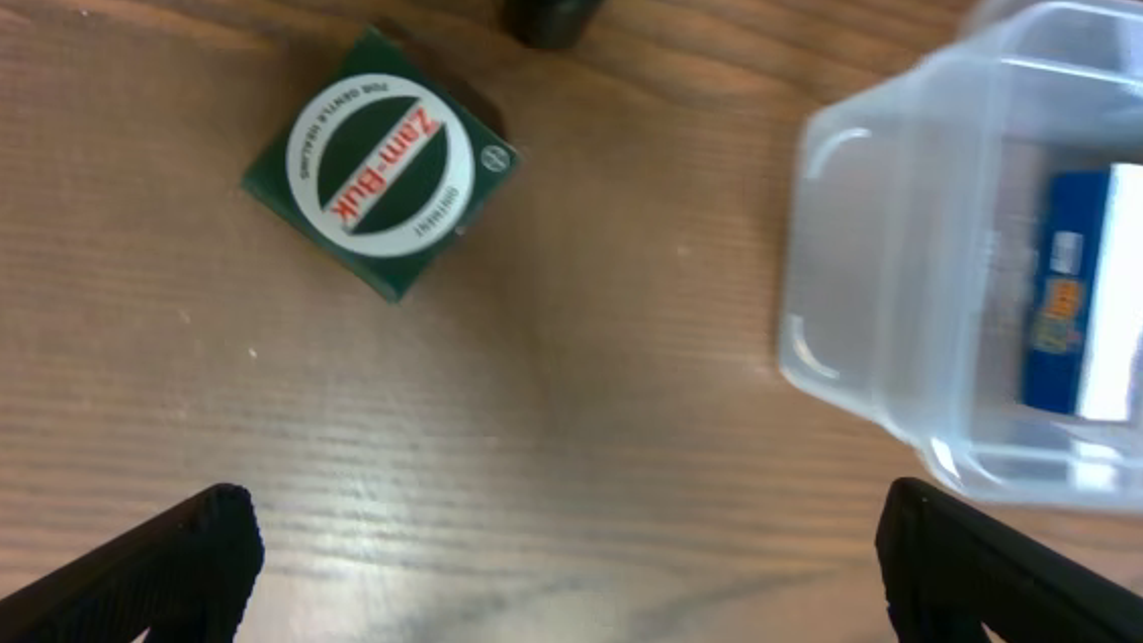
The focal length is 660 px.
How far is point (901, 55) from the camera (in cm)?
26.7
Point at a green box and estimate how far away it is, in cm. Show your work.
Location: (379, 172)
Endpoints: (308, 105), (459, 233)
Apparent span = √((459 - 308)² + (233 - 105)²) = 198 px
Real span ≈ 5.9 cm
Distance = focal length · real span / apparent span = 660 · 5.9 / 198 = 19.7 cm
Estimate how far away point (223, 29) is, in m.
0.217
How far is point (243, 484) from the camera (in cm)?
22.4
